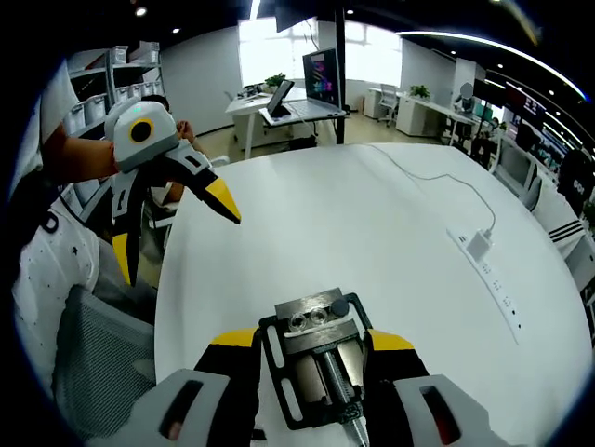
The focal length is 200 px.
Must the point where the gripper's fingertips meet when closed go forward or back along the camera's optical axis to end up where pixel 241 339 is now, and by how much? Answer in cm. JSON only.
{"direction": "back", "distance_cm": 4.1}

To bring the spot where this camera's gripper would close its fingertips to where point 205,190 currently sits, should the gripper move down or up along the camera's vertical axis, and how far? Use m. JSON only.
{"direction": "up", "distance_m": 0.104}

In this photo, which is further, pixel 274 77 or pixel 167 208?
pixel 274 77

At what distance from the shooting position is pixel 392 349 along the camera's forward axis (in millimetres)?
77

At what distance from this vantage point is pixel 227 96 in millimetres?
2961

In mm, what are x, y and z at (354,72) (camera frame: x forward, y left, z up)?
(2906, -1006, 3339)

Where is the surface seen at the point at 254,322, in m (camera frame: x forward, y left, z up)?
(0.236, 0.067, -0.114)

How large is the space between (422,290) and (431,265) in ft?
0.179

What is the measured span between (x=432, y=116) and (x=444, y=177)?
10.501ft

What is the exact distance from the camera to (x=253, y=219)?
37.3 centimetres

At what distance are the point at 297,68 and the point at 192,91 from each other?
212.2 centimetres

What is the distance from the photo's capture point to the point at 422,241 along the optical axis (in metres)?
0.316

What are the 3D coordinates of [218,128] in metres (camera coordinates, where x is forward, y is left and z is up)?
(3.381, 1.816, 2.247)

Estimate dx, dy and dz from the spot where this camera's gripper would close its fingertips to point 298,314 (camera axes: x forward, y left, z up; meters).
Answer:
(0.071, 0.011, -0.020)

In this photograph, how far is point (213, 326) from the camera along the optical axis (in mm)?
230

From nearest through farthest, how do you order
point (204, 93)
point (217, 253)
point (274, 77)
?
point (217, 253) < point (274, 77) < point (204, 93)

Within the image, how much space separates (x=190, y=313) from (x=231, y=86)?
13.734 feet

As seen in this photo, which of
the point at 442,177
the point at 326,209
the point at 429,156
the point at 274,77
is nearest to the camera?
the point at 326,209

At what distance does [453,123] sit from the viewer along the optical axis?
85.88 inches

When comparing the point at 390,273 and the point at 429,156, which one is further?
the point at 429,156

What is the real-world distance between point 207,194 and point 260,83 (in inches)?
162.59

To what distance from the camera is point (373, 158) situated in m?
0.539

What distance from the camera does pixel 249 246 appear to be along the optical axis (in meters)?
0.326

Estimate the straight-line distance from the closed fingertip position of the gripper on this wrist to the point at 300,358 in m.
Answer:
0.090

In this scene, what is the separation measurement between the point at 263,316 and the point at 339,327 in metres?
0.107

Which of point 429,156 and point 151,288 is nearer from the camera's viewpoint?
point 151,288

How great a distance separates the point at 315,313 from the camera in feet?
0.646
